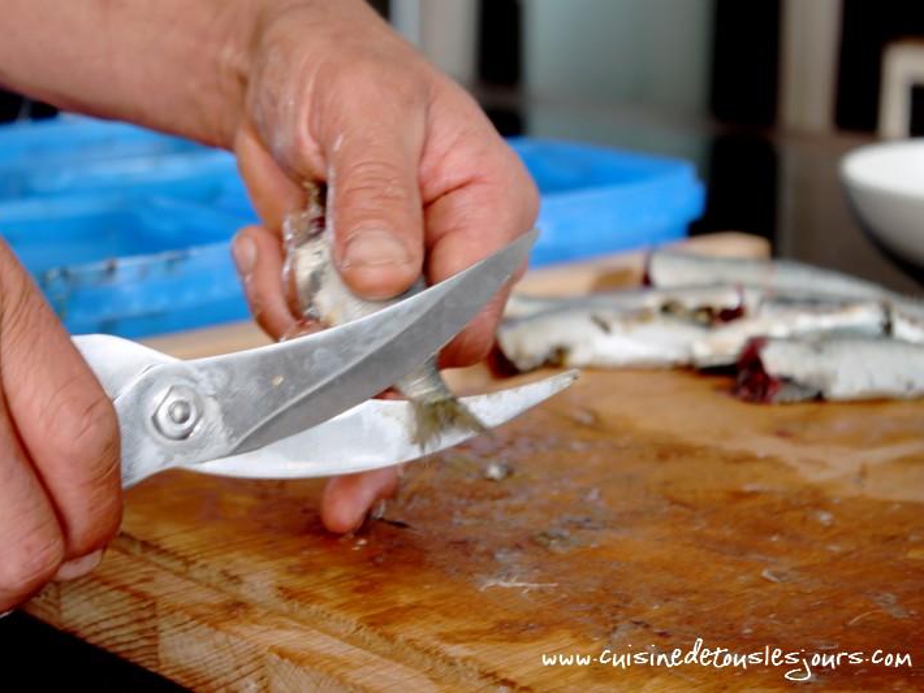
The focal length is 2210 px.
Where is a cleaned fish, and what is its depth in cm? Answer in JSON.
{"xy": [673, 324], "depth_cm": 73.5}
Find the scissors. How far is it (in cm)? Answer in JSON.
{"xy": [303, 392], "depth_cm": 49.9}
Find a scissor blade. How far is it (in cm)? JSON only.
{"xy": [375, 437], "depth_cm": 52.4}
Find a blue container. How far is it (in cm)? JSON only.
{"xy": [188, 208], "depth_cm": 88.2}
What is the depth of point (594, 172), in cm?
99.5
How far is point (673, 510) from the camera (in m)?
0.593
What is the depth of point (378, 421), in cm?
52.3
